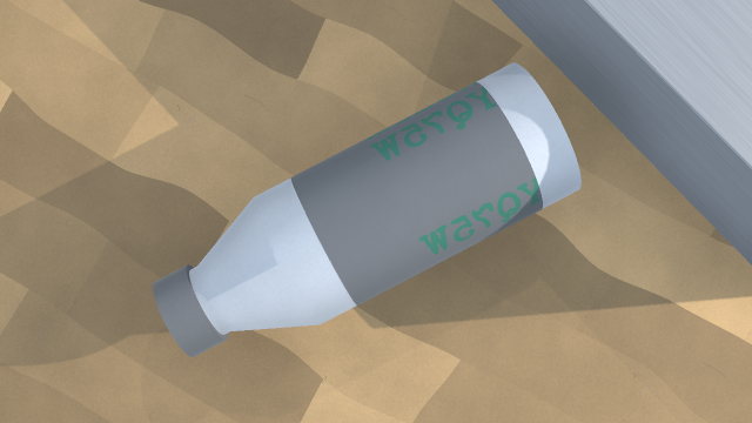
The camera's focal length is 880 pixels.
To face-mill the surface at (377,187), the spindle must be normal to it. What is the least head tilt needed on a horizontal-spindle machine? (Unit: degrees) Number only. 76
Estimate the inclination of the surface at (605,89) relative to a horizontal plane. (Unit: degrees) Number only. 90
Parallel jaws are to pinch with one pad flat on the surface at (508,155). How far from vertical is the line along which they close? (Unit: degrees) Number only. 9
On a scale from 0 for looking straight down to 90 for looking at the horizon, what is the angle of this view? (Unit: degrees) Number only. 4
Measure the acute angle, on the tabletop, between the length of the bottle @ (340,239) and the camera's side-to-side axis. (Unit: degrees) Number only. 27
